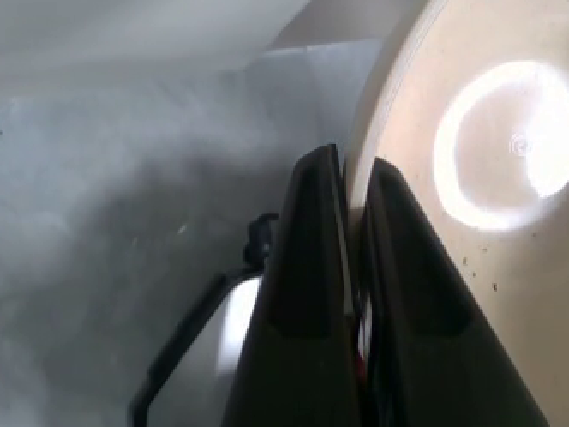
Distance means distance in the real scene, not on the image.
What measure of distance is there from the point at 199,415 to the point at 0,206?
1.217 ft

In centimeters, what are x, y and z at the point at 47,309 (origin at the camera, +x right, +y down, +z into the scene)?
(-29.6, 12.0, 71.2)

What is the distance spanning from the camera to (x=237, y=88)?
2.568 feet

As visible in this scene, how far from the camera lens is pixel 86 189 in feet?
2.38

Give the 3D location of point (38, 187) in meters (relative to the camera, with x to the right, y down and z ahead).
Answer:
(-0.308, -0.033, 0.709)

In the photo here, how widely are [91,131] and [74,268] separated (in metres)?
0.18

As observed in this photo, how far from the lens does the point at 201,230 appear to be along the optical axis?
0.77 meters

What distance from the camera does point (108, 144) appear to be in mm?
733

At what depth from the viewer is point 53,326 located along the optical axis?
71.5cm

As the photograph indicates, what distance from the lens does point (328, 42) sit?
0.73 m

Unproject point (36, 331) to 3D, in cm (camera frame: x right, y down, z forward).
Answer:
(-30.7, 14.7, 70.8)

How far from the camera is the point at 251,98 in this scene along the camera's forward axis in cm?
78.9

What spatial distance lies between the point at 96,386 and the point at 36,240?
201mm

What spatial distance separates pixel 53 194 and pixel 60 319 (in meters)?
0.16

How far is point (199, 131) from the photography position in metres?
0.77

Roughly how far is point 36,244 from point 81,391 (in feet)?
0.64

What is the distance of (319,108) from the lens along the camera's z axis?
82.1 centimetres

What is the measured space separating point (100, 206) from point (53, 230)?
6.3 centimetres
